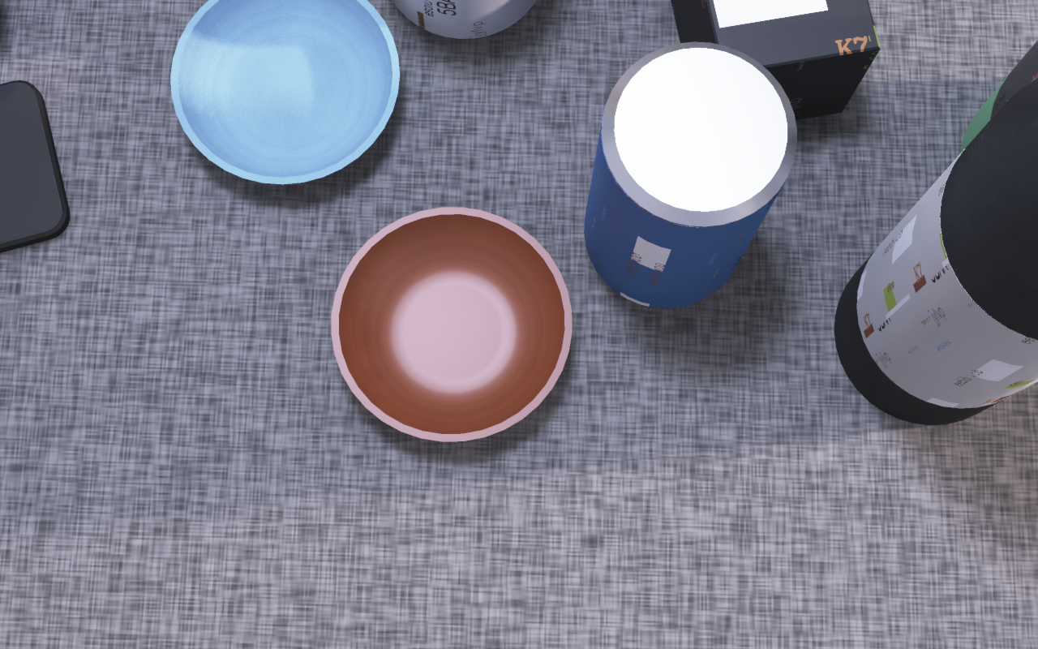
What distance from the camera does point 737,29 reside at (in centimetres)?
55.5

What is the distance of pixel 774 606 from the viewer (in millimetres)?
572

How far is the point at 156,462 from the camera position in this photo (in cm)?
58.3

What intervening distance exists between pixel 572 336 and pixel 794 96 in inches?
5.19

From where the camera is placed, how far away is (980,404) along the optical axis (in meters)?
0.54

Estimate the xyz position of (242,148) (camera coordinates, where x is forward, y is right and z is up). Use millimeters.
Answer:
(606, -115, 73)

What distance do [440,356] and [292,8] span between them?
0.16 m

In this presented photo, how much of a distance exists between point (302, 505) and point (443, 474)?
5.8cm

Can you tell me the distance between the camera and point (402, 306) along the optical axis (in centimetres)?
59.4

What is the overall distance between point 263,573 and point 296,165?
166 mm

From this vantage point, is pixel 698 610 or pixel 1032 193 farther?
pixel 698 610

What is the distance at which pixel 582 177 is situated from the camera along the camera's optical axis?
61.2 centimetres

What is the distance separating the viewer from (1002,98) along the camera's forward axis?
0.56 meters

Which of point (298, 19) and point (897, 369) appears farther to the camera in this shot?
point (298, 19)

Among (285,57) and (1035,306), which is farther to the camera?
(285,57)

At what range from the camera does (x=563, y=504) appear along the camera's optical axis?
58.1 cm

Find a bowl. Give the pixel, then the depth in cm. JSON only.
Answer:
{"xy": [285, 85], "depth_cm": 61.6}

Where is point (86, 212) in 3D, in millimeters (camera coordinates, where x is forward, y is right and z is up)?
(606, -180, 46)
